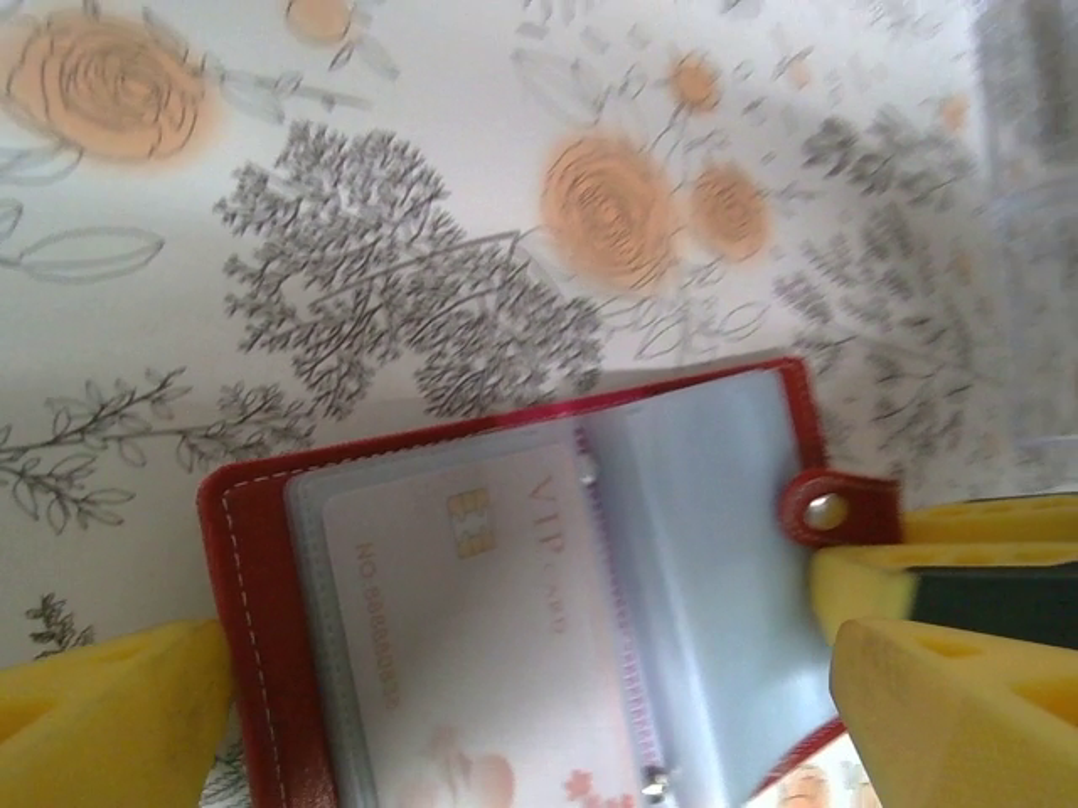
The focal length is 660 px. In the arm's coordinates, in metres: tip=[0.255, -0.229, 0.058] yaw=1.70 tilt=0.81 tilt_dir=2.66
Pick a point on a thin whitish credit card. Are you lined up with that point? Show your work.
Thin whitish credit card: pixel (469, 573)
Where the gripper would land if it went straight down: (472, 620)
Offset right in the picture ≈ -0.001 m
Offset up in the picture ≈ 0.009 m
Picture right, in the arm's axes = (cos(yaw), sin(yaw)) = (cos(1.70), sin(1.70)) = (-0.129, 0.992)
Picture up, in the arm's axes = (-sin(yaw), cos(yaw)) = (-0.992, -0.129)
Move = offset right × picture right + offset up × picture up = -0.001 × (-0.129, 0.992) + 0.009 × (-0.992, -0.129) = (-0.009, -0.002) m
New position = tip + move = (0.255, -0.229) + (-0.009, -0.002) = (0.246, -0.231) m
Length of the move = √((-0.009)² + (-0.002)²) = 0.009 m
Lined up (within 0.02 m)? 0.009 < 0.02, so yes
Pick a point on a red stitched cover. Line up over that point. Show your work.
Red stitched cover: pixel (241, 500)
Where the gripper would land if it went straight down: (472, 620)
Offset right in the picture ≈ -0.039 m
Offset up in the picture ≈ 0.021 m
Picture right, in the arm's axes = (cos(yaw), sin(yaw)) = (cos(1.70), sin(1.70)) = (-0.129, 0.992)
Picture up, in the arm's axes = (-sin(yaw), cos(yaw)) = (-0.992, -0.129)
Move = offset right × picture right + offset up × picture up = -0.039 × (-0.129, 0.992) + 0.021 × (-0.992, -0.129) = (-0.016, -0.041) m
New position = tip + move = (0.255, -0.229) + (-0.016, -0.041) = (0.239, -0.270) m
Length of the move = √((-0.016)² + (-0.041)²) = 0.044 m
Lined up already (within 0.02 m)? 0.044 ≥ 0.02, so no
